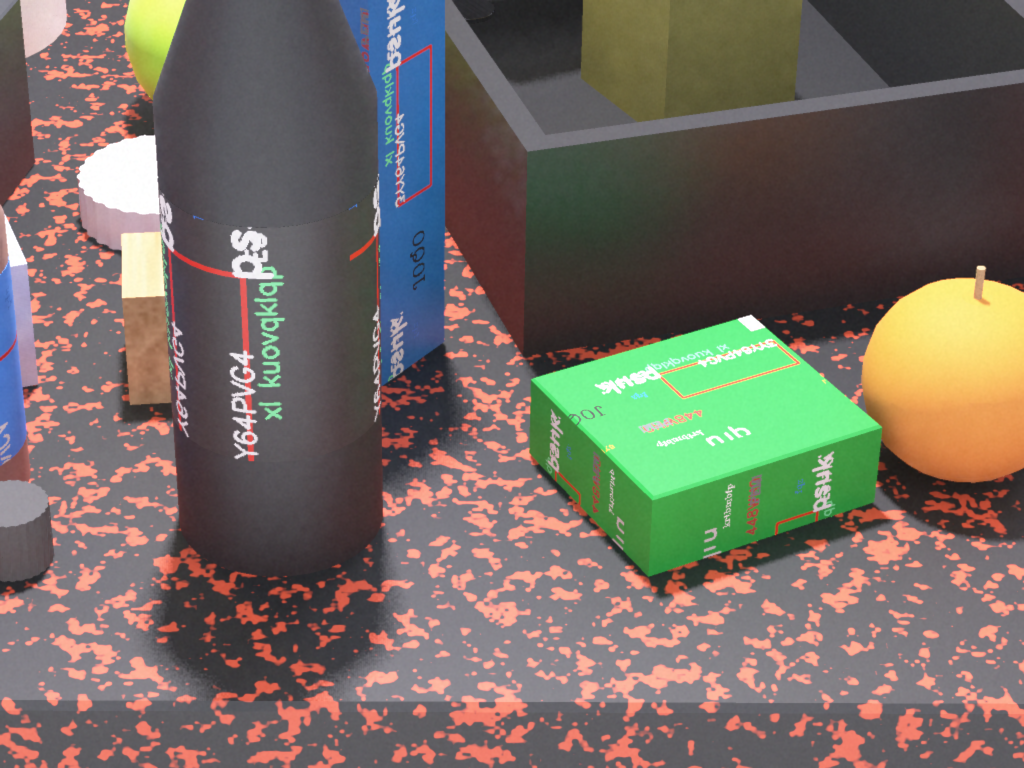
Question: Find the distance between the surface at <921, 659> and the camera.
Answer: Close to 75.1 cm.

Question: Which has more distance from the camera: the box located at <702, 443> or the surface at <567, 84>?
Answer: Looks like the surface at <567, 84>.

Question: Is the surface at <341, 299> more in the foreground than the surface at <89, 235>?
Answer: Yes.

